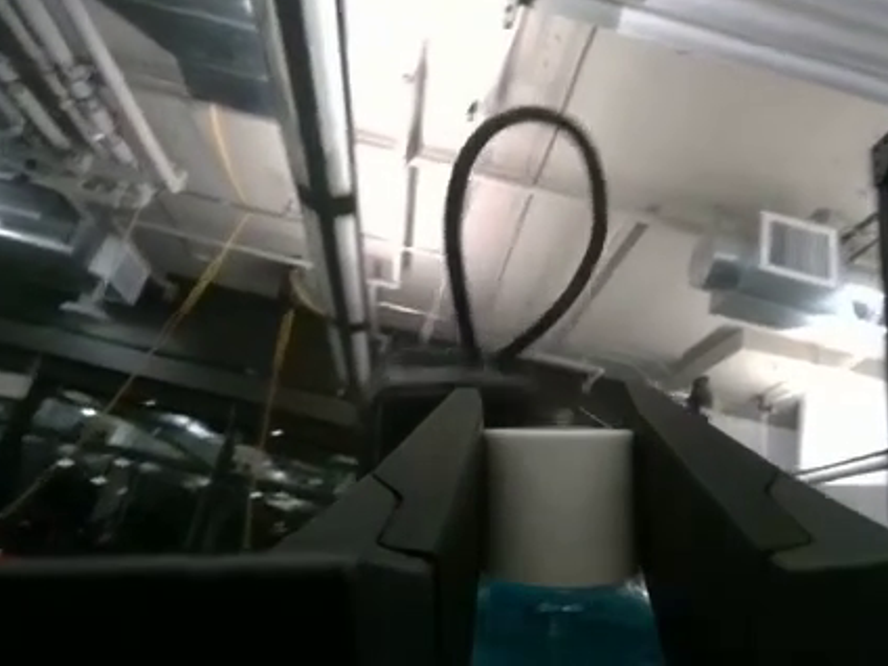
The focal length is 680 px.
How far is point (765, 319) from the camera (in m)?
3.532
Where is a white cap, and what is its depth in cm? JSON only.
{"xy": [558, 468], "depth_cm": 8.7}
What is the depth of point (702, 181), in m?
3.100
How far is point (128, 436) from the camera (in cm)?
466.9
